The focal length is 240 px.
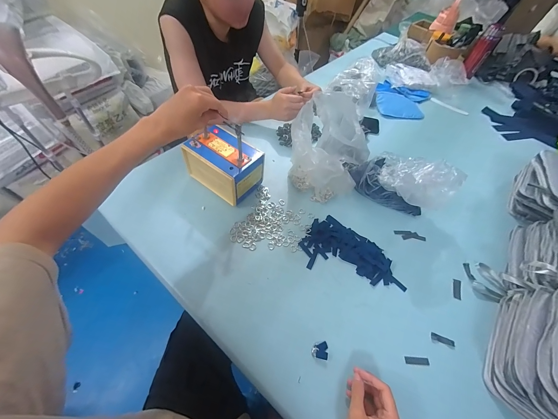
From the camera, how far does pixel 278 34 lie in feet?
6.46

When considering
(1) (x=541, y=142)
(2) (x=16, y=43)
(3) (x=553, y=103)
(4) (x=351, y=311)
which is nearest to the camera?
(4) (x=351, y=311)

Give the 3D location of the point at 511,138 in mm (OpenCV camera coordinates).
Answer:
(969, -294, 983)

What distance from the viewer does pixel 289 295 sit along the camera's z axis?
20.66 inches

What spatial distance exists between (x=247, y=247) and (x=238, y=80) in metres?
0.80

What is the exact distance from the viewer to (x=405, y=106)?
1.03 m

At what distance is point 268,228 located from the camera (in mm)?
617

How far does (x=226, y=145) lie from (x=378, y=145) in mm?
568

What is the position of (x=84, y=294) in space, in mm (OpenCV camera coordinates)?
(-982, 430, 1191)

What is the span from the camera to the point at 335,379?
43.9cm

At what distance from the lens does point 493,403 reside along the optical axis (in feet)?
1.45

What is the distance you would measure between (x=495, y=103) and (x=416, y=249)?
3.372 feet

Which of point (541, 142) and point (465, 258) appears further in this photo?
point (541, 142)

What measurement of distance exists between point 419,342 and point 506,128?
105.9 cm

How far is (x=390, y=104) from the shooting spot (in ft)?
3.36

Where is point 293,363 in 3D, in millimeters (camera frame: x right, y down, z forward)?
(29, 296, 453)

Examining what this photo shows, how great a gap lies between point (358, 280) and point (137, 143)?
536 millimetres

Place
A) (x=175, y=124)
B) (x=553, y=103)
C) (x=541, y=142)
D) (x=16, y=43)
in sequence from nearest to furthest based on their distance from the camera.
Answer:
1. (x=175, y=124)
2. (x=16, y=43)
3. (x=541, y=142)
4. (x=553, y=103)

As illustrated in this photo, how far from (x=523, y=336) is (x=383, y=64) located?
4.085 feet

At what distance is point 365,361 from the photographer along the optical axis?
0.47 meters

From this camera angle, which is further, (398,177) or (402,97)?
(402,97)

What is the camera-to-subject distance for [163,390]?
0.55 metres

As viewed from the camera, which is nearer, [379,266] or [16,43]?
[379,266]
